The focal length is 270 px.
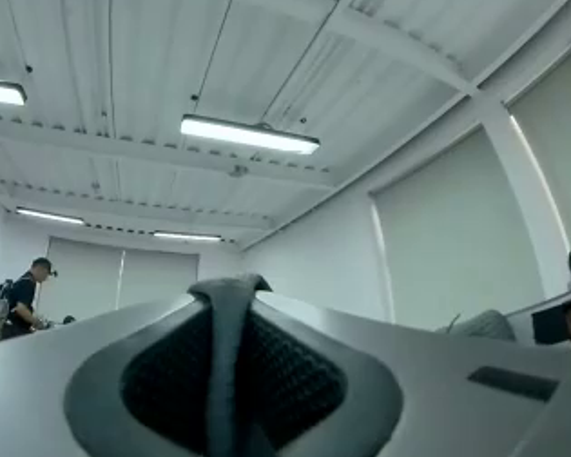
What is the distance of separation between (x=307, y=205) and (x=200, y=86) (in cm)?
260.0

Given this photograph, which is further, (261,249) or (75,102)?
(261,249)

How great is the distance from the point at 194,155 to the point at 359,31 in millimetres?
2005

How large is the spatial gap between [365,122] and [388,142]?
365 mm

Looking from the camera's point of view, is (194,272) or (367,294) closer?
(367,294)

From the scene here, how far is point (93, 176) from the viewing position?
3.042 metres

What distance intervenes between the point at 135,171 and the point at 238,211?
1.930m

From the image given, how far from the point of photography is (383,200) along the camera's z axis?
334.6 cm

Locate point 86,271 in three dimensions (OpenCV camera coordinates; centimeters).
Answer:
(-334.5, 92.2, 404.2)

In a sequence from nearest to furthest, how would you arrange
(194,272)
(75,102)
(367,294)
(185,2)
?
(185,2) < (75,102) < (367,294) < (194,272)

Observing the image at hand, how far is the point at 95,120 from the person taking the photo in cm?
200.6

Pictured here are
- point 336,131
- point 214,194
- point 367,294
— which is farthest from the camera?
point 214,194

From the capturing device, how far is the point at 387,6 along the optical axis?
140.3 centimetres

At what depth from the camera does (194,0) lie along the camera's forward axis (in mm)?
1169

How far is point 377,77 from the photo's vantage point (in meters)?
2.010

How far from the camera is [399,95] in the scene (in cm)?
224.7

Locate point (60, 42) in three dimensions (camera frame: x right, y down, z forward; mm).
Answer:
(-1528, -1222, 1173)

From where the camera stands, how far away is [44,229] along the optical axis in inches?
149.53

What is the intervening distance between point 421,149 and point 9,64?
3915 mm

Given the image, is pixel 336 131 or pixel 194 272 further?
pixel 194 272

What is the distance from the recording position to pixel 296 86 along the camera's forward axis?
2.000 meters

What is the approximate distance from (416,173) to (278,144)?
66.54 inches

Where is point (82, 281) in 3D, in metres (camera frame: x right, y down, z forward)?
(-3.368, 1.112, 3.987)
